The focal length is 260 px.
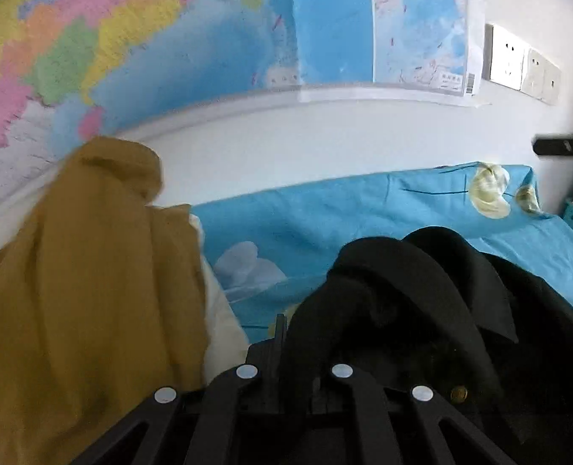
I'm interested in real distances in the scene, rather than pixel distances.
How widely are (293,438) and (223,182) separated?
0.671ft

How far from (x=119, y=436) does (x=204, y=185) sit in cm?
20.6

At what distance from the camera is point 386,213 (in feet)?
0.87

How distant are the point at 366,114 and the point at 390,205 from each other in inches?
4.04

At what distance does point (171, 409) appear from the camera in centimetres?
5.7

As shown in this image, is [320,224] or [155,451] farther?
[320,224]

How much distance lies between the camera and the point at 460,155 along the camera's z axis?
0.839 ft

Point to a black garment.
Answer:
(437, 303)

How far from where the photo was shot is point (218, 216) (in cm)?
24.2

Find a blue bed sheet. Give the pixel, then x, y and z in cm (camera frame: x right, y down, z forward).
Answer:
(331, 218), at (4.4, -1.4, 25.6)

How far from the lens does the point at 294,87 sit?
183mm

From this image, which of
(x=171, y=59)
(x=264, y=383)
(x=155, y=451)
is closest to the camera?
(x=155, y=451)

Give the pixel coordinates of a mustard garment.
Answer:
(76, 294)

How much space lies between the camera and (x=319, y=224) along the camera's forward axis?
0.26 metres

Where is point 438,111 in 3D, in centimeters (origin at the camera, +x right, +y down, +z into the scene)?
(15.5, -12.8, 21.5)

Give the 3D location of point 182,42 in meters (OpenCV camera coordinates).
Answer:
(-0.067, -0.127, 0.128)

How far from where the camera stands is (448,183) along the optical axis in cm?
27.3

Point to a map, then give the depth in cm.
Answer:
(161,49), 12.6 cm

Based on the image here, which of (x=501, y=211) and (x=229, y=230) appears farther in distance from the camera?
(x=501, y=211)

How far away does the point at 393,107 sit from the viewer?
20.8cm
